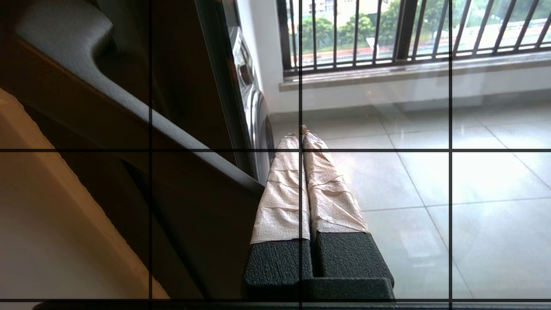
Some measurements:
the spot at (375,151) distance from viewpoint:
1.50 m
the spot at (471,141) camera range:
1.47 m
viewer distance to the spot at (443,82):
1.65 m
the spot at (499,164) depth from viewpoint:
1.34 m
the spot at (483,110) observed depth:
1.63 m
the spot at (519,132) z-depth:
1.48 m
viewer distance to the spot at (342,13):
1.48 m
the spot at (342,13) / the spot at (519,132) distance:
1.15 m
